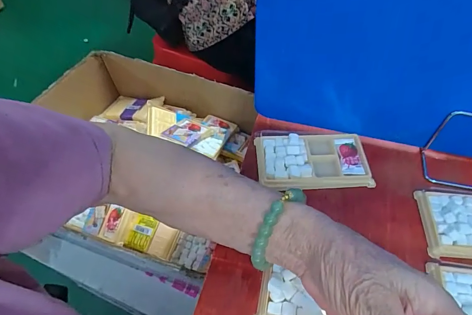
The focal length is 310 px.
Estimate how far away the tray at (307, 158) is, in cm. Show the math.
Edges: (257, 163), (367, 158)
Actual span: about 13.4 cm
Span in pixels = sqrt((367 - 257)^2 + (163 - 158)^2) = 110 px
Depth = focal length * actual span / span in pixels = 310 * 13.4 / 110 = 37.8 cm
